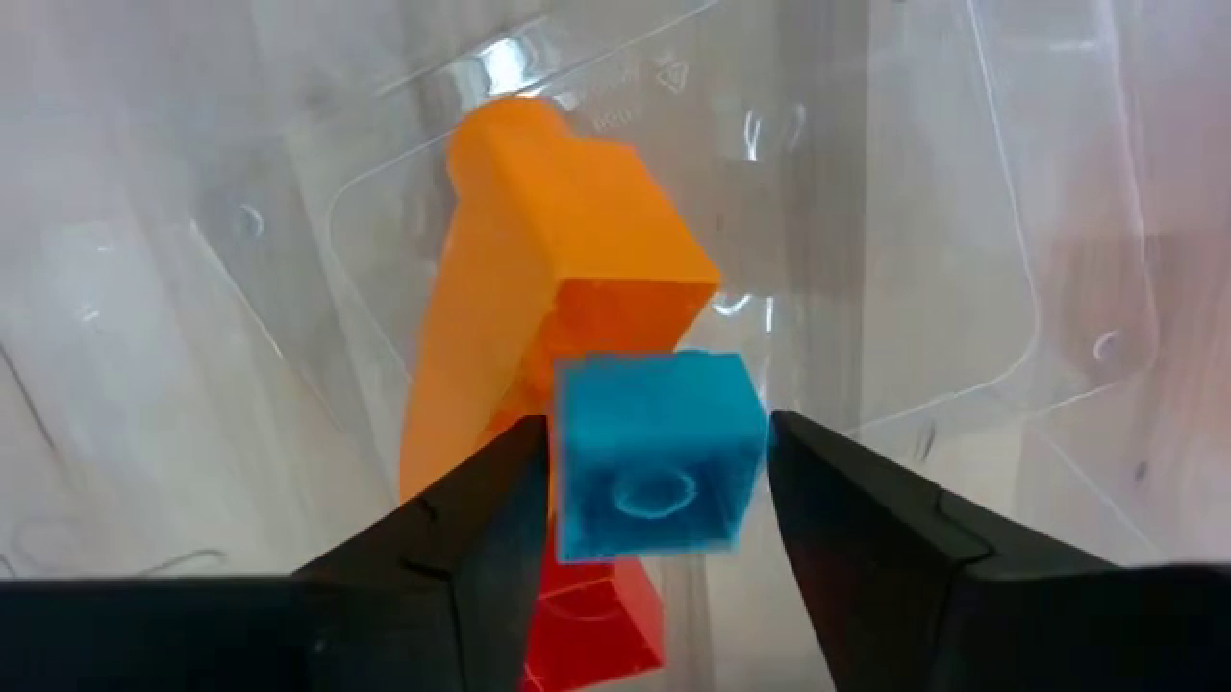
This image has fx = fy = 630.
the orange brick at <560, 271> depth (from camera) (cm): 9.3
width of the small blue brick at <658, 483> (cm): 3.0
